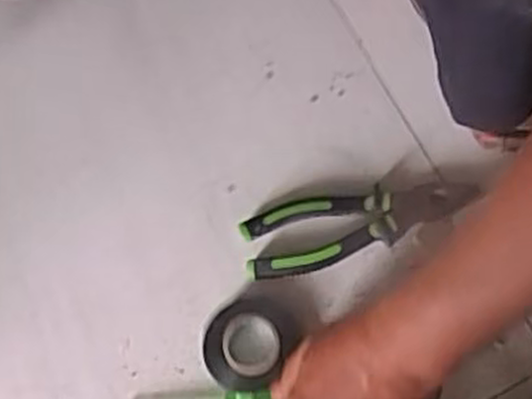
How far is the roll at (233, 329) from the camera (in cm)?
56.6
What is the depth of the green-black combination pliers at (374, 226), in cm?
59.0
